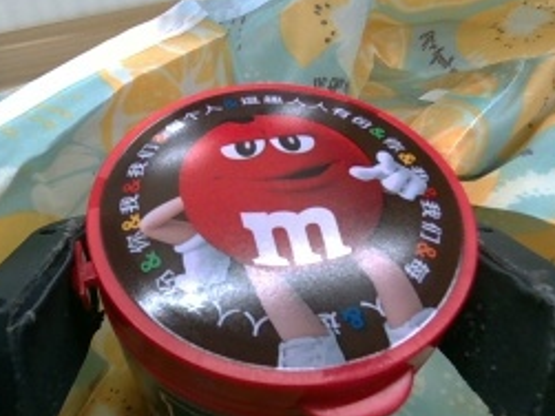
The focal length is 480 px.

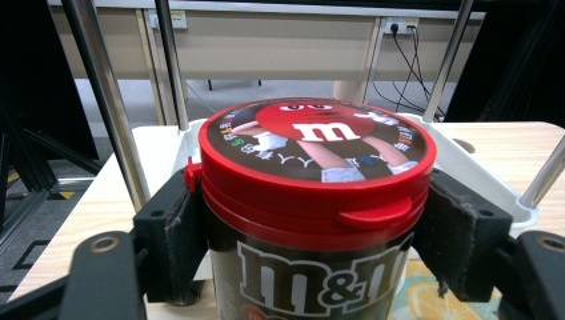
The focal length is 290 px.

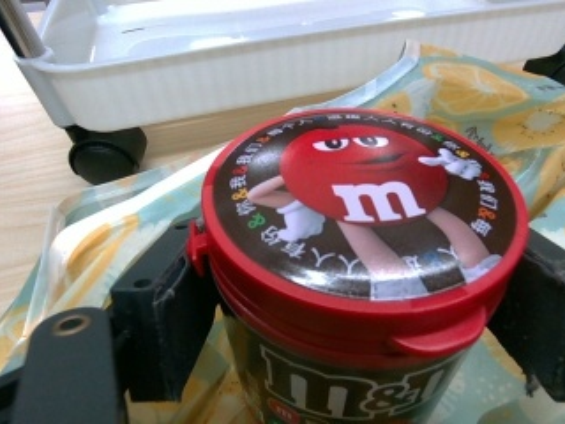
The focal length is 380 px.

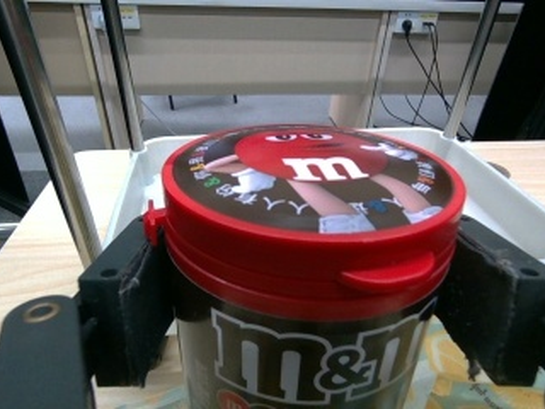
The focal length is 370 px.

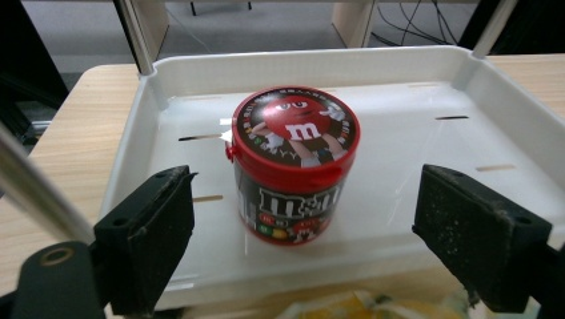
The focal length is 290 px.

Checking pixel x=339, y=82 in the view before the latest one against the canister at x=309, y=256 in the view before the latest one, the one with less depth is the canister at x=309, y=256 in the view before the latest one.
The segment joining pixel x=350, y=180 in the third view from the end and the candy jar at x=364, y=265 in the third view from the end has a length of 20 millimetres.
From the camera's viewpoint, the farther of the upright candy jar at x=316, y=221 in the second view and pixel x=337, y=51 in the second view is pixel x=337, y=51 in the second view.
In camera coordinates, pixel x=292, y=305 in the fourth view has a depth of 61 millimetres.
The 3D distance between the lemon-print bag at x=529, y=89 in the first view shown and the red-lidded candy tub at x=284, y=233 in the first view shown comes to 136 millimetres.
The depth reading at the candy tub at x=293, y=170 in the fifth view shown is 125 millimetres.
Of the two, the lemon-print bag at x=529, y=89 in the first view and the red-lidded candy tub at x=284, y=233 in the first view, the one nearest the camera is the red-lidded candy tub.
